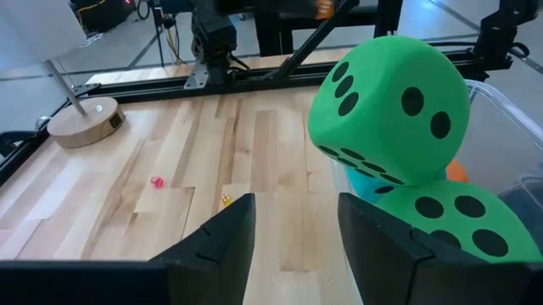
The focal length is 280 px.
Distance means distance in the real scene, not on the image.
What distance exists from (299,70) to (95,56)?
364.5 cm

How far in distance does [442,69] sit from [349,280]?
241mm

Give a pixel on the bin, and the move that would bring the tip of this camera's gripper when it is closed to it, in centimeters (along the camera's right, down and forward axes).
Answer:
(509, 119), offset (21.8, -5.4, 15.4)

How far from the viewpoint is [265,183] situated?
426 millimetres

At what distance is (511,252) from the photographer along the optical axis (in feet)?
0.497

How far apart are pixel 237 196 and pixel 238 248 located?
1.119 feet

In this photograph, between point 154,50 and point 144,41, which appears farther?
point 144,41

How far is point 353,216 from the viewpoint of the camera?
90mm

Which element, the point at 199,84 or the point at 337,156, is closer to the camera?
the point at 337,156

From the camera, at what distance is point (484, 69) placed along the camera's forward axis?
0.594 m

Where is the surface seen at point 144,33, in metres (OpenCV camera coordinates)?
(-1.821, -1.718, 3.843)

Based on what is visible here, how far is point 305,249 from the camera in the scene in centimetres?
34.0

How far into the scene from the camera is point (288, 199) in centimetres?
39.9

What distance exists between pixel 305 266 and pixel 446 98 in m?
0.240

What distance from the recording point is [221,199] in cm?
41.0

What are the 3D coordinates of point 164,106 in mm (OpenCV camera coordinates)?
(-250, -112, 626)

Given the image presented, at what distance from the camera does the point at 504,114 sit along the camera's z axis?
0.269 m

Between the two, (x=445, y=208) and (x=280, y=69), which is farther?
(x=280, y=69)
